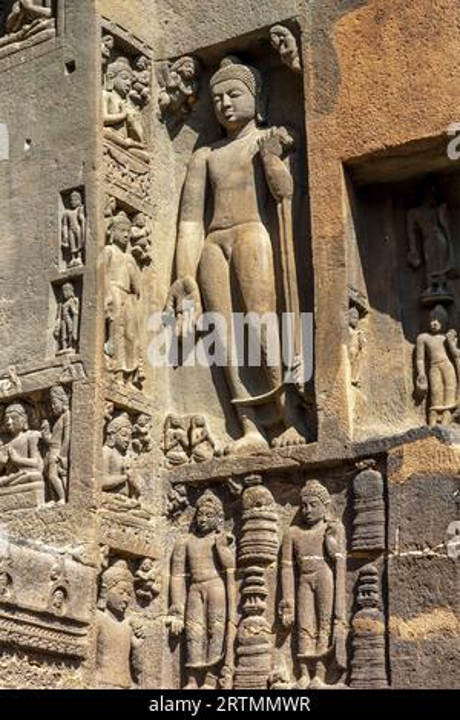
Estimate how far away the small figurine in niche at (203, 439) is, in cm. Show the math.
Opposite edges: (198, 415), (203, 461)
True size: about 28.4 cm
Size in the image = sqrt((203 - 198)^2 + (461 - 415)^2) = 46 px
Focal length: about 1540 px
Depth = focal length * true size / size in the image = 1540 * 28.4 / 46 = 950.8 cm
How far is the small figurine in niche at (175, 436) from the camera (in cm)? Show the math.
Opposite edges: (174, 414), (174, 465)
True size: about 31.6 cm
Size in the image = 465 - 414 = 51 px
Depth = focal length * true size / size in the image = 1540 * 31.6 / 51 = 954.2 cm
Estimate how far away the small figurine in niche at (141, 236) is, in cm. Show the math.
Opposite edges: (140, 212), (141, 266)
True size: about 34.7 cm
Size in the image = sqrt((141 - 140)^2 + (266 - 212)^2) = 54 px
Depth = focal length * true size / size in the image = 1540 * 34.7 / 54 = 989.6 cm
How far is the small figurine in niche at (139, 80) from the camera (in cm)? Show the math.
Opposite edges: (143, 55), (138, 106)
True size: about 33.8 cm
Size in the image = sqrt((143 - 138)^2 + (106 - 55)^2) = 51 px
Depth = focal length * true size / size in the image = 1540 * 33.8 / 51 = 1020.6 cm
